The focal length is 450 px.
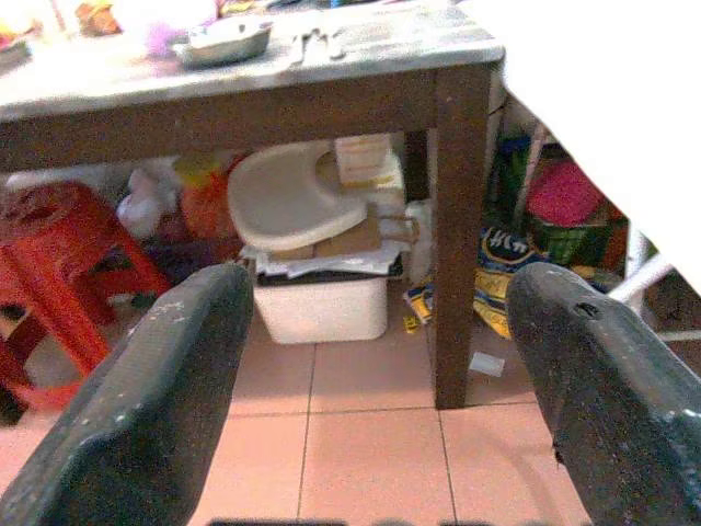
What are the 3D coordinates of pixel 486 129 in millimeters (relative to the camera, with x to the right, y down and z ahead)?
(158, -160, 528)

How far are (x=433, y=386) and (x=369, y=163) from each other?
0.55m

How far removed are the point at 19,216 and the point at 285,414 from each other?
66.0 cm

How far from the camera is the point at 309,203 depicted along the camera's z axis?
101.3 centimetres

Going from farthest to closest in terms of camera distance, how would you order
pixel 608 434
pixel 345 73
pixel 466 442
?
1. pixel 466 442
2. pixel 345 73
3. pixel 608 434

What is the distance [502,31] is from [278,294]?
69.2 cm

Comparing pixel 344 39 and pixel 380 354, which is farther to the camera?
pixel 380 354

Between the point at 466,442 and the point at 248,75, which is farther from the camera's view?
the point at 466,442

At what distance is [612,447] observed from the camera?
0.217 ft

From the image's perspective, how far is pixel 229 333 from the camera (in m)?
0.08

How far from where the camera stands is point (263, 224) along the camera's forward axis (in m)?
0.98

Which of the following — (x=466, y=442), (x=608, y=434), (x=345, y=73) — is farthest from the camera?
(x=466, y=442)

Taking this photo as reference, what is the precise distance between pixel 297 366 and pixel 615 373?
3.181 feet

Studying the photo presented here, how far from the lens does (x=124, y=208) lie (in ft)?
3.63

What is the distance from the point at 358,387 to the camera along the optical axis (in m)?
0.94

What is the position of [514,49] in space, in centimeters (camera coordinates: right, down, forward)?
(16.1, -21.6, 44.4)

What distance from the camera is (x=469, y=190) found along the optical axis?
58.3 cm

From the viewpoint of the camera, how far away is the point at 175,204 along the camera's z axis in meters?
1.20

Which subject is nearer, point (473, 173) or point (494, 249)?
point (473, 173)

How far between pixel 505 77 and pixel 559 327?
0.47m

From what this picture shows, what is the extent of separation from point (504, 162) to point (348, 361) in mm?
579

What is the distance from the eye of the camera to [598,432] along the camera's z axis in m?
0.07

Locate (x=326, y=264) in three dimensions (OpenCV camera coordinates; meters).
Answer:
(-0.060, 0.002, 0.959)
